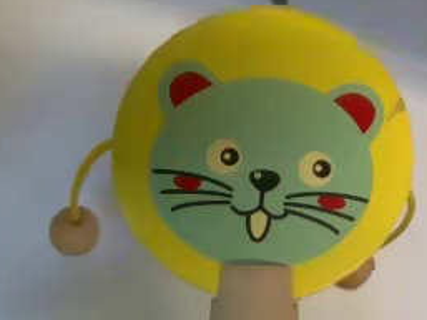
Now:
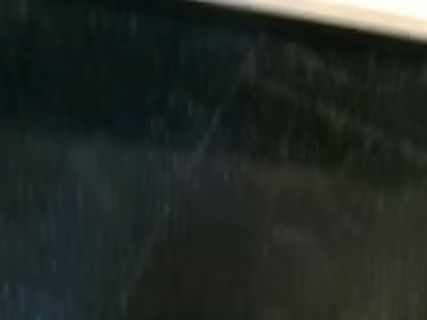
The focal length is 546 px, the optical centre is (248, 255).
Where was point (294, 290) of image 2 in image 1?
out of view
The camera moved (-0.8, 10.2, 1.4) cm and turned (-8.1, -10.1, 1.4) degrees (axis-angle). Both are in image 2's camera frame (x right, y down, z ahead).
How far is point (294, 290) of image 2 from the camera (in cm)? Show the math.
Same point in image 1: out of view, so can't triangulate
Depth ≈ 23.7 cm
